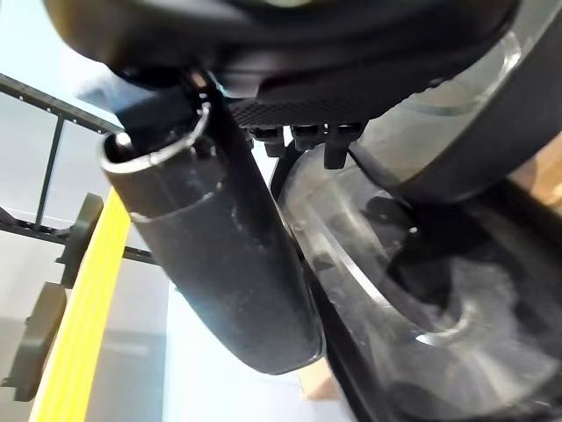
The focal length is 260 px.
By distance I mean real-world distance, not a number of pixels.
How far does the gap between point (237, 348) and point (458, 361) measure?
11.7 centimetres

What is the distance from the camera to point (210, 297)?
7.0 cm

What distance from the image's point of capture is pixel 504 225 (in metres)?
0.142

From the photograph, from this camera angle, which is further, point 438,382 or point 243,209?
point 438,382

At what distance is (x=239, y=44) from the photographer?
0.151ft

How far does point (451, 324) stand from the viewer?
0.140m

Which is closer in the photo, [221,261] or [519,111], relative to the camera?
[221,261]

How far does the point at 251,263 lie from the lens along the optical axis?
0.216 feet

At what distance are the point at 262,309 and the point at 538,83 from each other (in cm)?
11.8

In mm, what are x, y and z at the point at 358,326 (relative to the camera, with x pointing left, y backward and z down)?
(-45, -152, 62)

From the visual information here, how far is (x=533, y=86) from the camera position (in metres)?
0.090

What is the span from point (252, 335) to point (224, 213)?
0.142 feet

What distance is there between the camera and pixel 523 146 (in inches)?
4.50

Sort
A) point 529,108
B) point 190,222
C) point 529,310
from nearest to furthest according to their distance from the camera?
point 190,222
point 529,108
point 529,310

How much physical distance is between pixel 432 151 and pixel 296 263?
0.133 metres

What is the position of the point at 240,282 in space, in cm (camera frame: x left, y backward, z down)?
(1.0, -6.9, 1.7)

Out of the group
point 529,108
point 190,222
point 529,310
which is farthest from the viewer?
point 529,310

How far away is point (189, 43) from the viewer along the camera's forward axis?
4.5cm

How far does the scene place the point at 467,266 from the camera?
0.471 ft

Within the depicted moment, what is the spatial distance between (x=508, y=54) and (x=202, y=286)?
0.187 metres

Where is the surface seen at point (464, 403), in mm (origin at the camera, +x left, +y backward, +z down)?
(-90, -129, 91)

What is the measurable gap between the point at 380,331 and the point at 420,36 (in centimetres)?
14.2

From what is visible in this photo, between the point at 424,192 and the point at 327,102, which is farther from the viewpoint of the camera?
the point at 424,192
